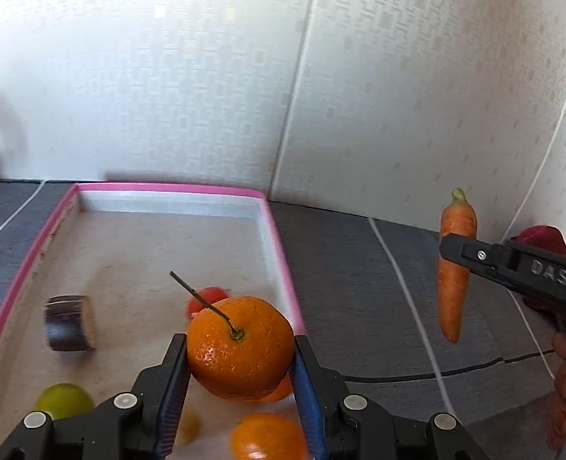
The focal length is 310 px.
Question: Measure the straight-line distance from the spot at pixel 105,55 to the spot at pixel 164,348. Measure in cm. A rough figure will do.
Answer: 27 centimeters

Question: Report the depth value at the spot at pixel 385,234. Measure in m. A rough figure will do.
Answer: 0.35 meters

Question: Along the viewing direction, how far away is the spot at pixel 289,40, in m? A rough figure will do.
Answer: 0.25 meters

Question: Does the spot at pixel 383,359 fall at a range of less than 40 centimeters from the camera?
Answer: yes

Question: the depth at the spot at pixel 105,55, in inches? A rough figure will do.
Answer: 9 inches

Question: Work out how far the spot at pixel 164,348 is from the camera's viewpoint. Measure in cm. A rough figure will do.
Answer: 17 centimeters

